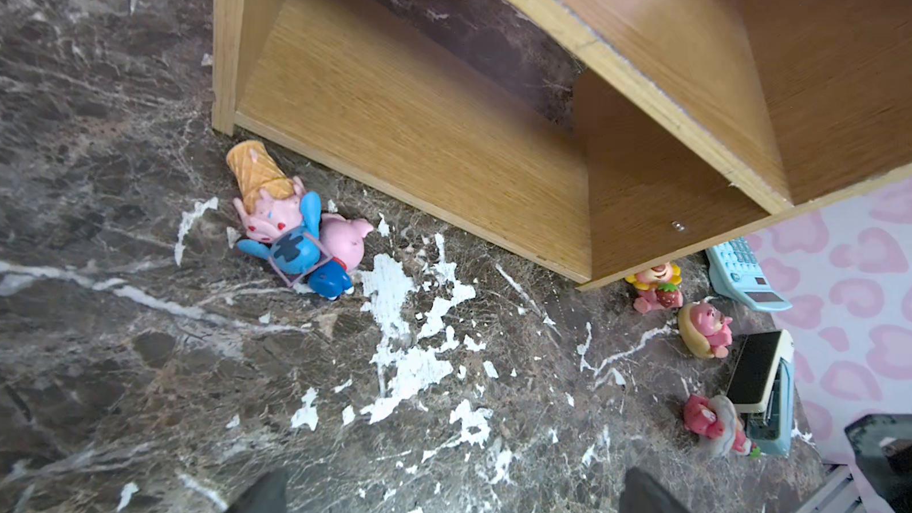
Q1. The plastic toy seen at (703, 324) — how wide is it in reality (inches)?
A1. 2.2 inches

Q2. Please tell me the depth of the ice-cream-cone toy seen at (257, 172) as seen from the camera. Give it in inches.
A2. 8.4 inches

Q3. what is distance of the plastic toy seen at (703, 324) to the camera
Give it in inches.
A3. 16.9 inches

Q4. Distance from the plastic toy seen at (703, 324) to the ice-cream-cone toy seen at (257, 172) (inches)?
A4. 17.9 inches

